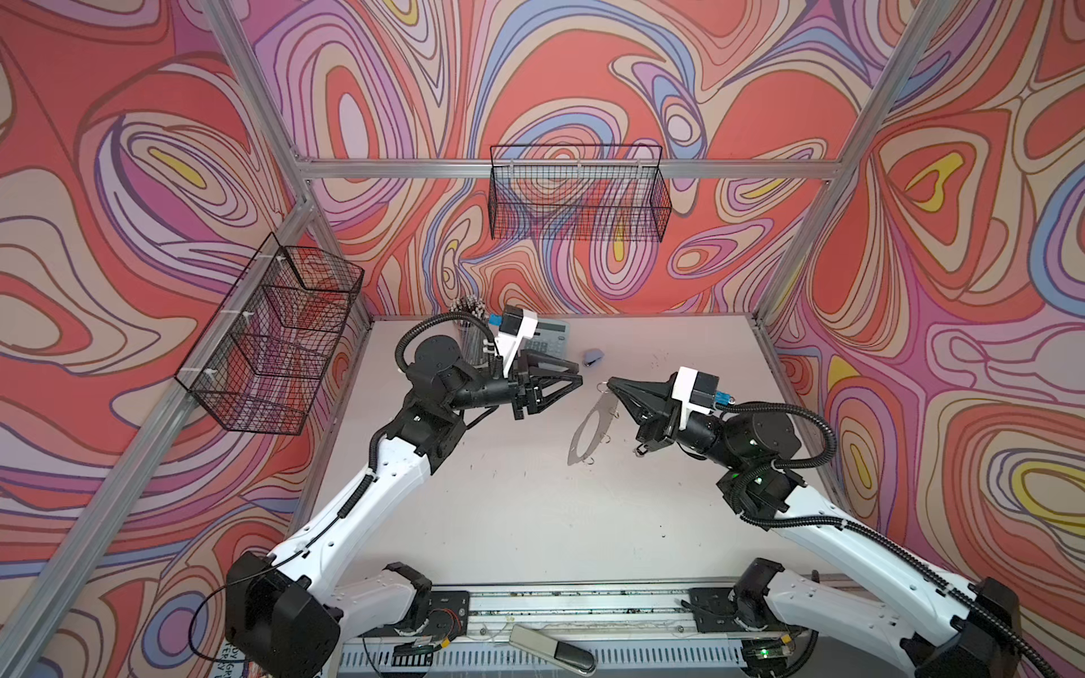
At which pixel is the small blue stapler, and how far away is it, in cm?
(597, 354), 113.7 cm
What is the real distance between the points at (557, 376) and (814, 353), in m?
0.802
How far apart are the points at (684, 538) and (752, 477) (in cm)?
38.6
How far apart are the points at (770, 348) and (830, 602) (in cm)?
81.7
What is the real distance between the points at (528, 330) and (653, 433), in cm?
22.3
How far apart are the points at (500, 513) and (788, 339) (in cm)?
96.1
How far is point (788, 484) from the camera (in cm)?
54.5
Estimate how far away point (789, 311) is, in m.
1.162
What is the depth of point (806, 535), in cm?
49.9
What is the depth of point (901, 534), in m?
0.783
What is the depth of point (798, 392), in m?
1.127
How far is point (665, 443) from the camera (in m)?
0.534
